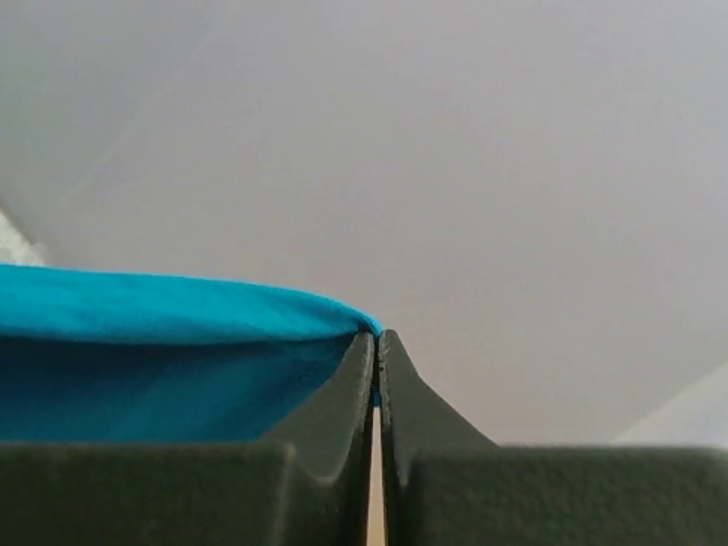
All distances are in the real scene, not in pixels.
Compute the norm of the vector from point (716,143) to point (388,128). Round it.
42 centimetres
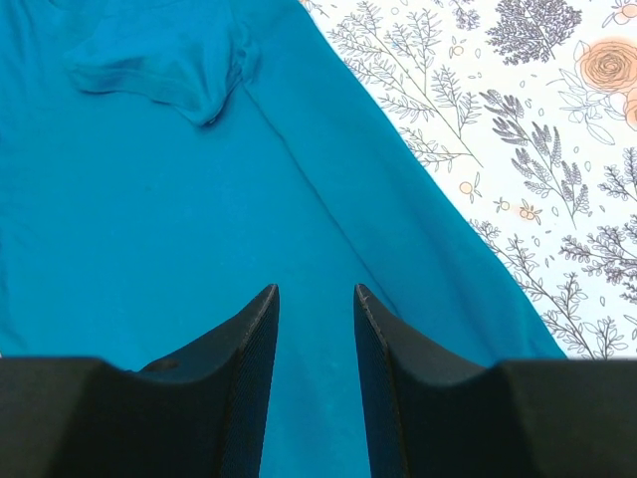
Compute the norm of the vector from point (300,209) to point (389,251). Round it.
7 centimetres
